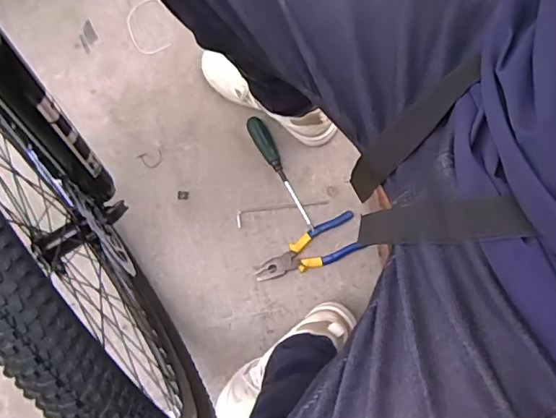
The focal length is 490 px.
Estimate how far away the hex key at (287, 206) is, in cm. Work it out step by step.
Edge pixels: (236, 225), (326, 200)
True size across the view: about 16.8 cm
Size in pixels = sqrt((326 - 236)^2 + (225 - 200)^2) = 93 px
Depth = focal length * true size / size in pixels = 490 * 16.8 / 93 = 88.5 cm
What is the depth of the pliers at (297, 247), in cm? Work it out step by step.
Edge pixels: (256, 267), (346, 222)
True size across the view: about 17.5 cm
Size in pixels = sqrt((346 - 256)^2 + (267 - 222)^2) = 101 px
Depth = focal length * true size / size in pixels = 490 * 17.5 / 101 = 84.9 cm
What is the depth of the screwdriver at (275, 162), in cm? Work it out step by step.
Edge pixels: (248, 118), (313, 227)
True size across the view: about 22.8 cm
Size in pixels = sqrt((313 - 248)^2 + (227 - 118)^2) = 127 px
Depth = focal length * true size / size in pixels = 490 * 22.8 / 127 = 88.0 cm
